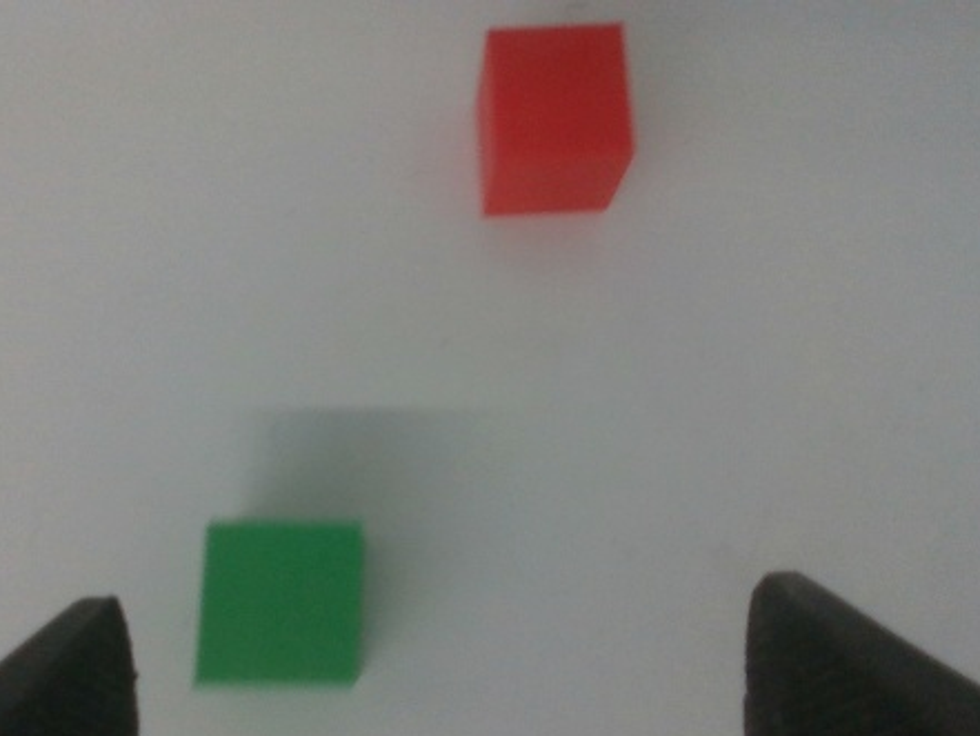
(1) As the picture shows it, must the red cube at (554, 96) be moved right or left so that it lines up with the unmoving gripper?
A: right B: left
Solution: B
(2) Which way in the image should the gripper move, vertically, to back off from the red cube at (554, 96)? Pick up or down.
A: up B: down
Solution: B
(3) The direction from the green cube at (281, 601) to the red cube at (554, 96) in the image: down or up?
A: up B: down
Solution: A
